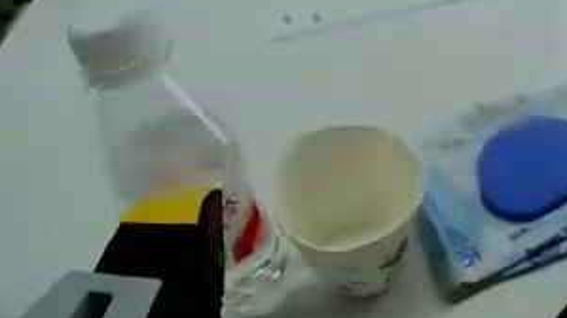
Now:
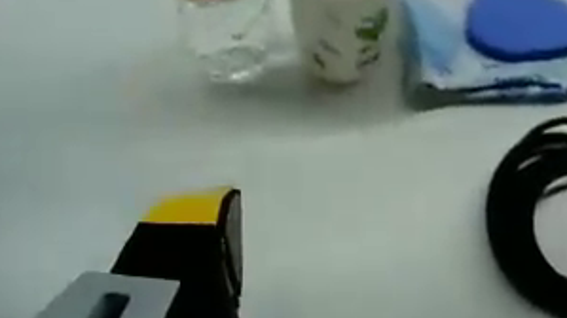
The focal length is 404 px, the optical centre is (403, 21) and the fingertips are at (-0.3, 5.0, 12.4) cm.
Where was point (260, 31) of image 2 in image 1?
[272, 266]
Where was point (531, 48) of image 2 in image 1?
[553, 196]
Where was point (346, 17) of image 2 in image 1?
[364, 266]
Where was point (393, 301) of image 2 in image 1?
out of view
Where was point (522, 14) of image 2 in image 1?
[534, 155]
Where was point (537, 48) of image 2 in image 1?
[559, 194]
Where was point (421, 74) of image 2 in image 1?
[452, 274]
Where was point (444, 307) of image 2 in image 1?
out of view
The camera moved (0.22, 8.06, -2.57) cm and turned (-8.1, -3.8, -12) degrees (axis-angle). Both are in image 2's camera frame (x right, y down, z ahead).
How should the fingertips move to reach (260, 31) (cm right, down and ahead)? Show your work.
Same point in image 1: (272, 266)
Lens distortion: too large to triangulate
Estimated depth ≈ 20.8 cm
Right of the camera ≈ -7.7 cm
Down from the camera ≈ 0.5 cm
Offset = (right, down, depth) - fingertips = (-7.7, 0.5, 20.8) - (-0.3, 5.0, 12.4) = (-7.4, -4.5, 8.4) cm
Between the fingers? no
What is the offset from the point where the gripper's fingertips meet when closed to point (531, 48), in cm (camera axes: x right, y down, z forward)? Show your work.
Same point in image 1: (553, 196)
Lens distortion: too large to triangulate
Estimated depth ≈ 26.2 cm
Right of the camera ≈ 8.7 cm
Down from the camera ≈ 1.8 cm
Offset = (right, down, depth) - fingertips = (8.7, 1.8, 26.2) - (-0.3, 5.0, 12.4) = (9.0, -3.2, 13.8) cm
Between the fingers? no
